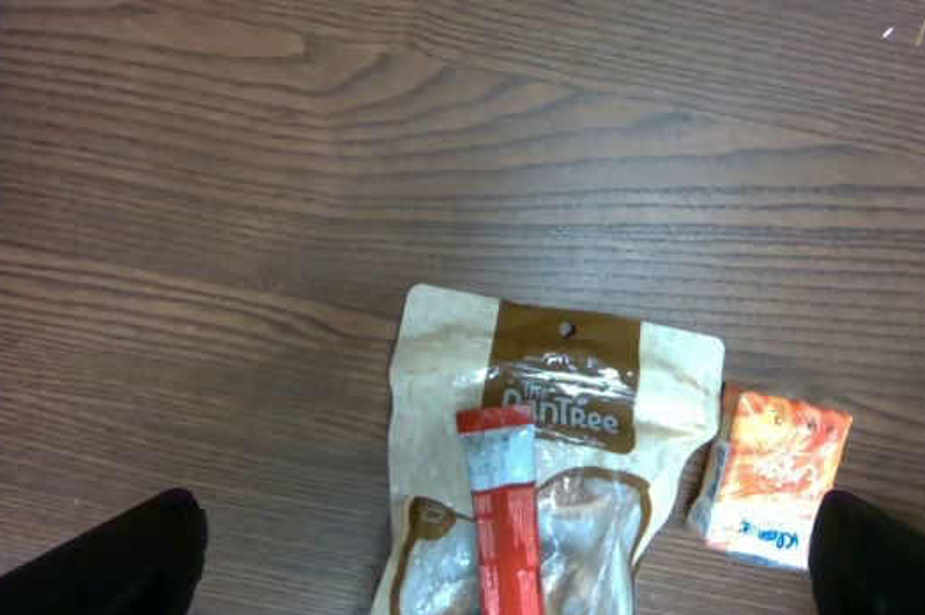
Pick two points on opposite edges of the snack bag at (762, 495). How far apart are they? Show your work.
True size ≈ 7.6 cm
Edge pixels: (745, 559), (789, 399)
Size in pixels = √((789 - 745)² + (559 - 399)²) = 166 px
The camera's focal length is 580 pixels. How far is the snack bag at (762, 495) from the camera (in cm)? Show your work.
Depth = focal length × true size / size in pixels = 580 × 7.6 / 166 = 26.6 cm
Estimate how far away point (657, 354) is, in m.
0.272
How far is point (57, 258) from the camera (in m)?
0.270
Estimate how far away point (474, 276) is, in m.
0.275
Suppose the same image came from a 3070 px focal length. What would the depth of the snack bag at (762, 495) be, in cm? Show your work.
Depth = focal length × true size / size in pixels = 3070 × 7.6 / 166 = 140.6 cm
